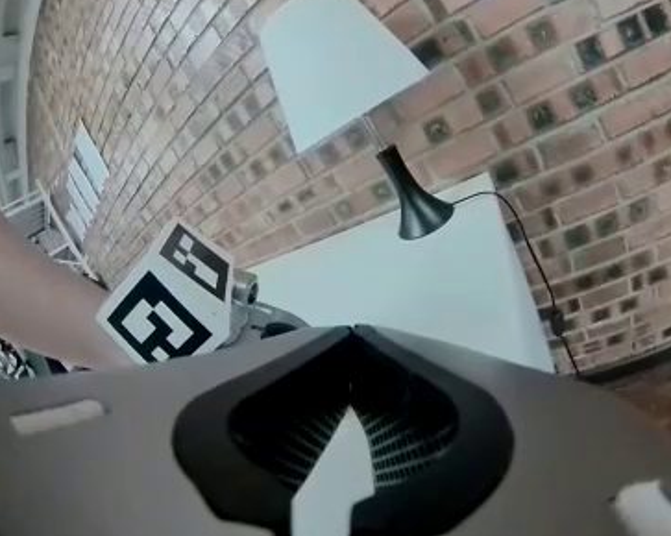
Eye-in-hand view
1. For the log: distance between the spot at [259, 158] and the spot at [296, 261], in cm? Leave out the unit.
25.6
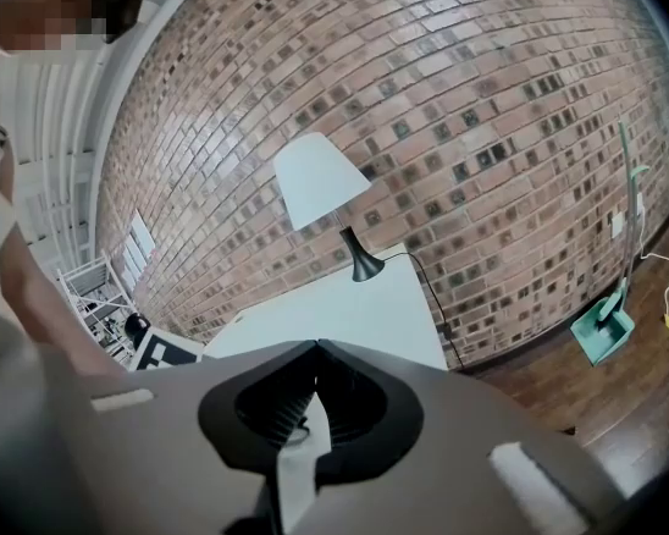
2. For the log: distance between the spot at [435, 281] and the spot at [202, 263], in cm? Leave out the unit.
101.6
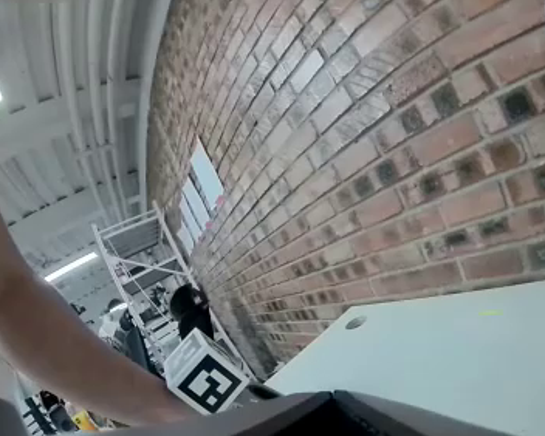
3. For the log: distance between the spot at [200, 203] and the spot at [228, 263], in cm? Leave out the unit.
37.1
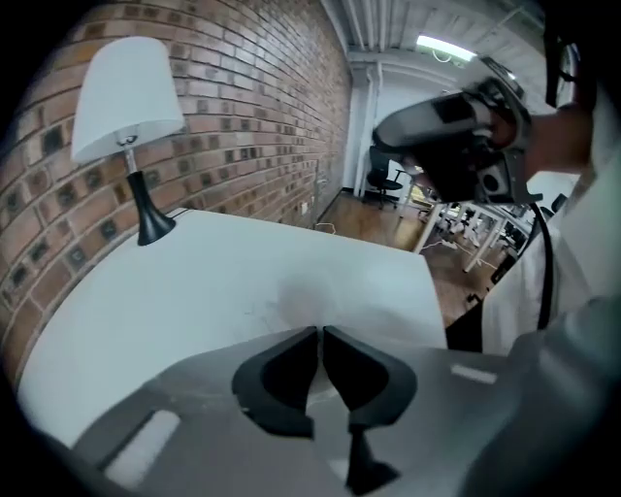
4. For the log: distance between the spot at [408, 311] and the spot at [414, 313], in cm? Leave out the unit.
0.7
